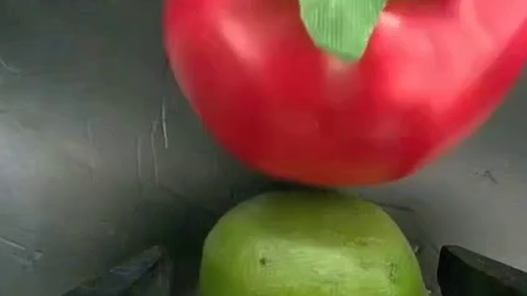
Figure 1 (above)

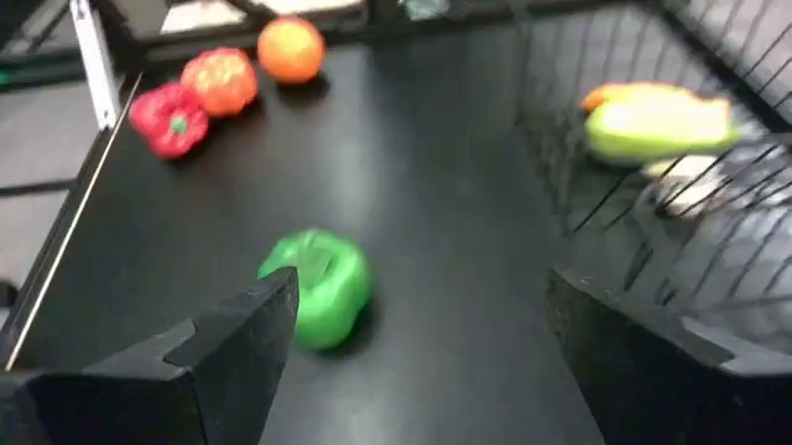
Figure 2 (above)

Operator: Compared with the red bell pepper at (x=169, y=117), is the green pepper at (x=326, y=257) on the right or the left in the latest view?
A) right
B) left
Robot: A)
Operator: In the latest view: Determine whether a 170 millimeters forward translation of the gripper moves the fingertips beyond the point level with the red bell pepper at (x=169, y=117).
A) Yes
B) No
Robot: B)
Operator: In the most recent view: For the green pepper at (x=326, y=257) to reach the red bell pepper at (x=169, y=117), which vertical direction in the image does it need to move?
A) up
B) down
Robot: A)
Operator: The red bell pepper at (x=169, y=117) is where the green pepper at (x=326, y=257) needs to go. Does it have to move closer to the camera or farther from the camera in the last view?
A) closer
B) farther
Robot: B)
